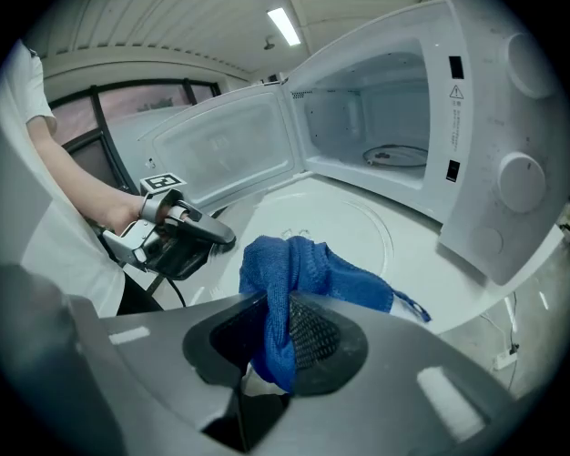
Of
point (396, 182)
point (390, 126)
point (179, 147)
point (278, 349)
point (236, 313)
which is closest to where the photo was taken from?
point (236, 313)

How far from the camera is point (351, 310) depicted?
0.065 metres

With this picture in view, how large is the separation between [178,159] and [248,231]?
0.756 ft

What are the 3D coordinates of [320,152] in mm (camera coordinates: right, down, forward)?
(97, -206, 340)

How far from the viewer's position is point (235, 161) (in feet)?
0.952

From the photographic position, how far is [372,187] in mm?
199

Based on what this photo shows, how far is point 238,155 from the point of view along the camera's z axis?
0.935ft

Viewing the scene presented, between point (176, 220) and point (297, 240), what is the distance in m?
0.168

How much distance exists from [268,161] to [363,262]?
0.299 metres

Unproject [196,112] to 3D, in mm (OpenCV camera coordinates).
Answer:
(-183, -240, 199)

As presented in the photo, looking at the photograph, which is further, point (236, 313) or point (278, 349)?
point (278, 349)

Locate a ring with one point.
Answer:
(395, 156)

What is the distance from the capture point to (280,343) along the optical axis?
8.8 cm

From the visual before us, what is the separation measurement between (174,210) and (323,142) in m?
0.396

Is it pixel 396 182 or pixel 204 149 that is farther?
pixel 204 149

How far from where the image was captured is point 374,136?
0.343 m

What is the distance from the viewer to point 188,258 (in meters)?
0.181

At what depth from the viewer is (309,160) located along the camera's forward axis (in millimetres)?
329
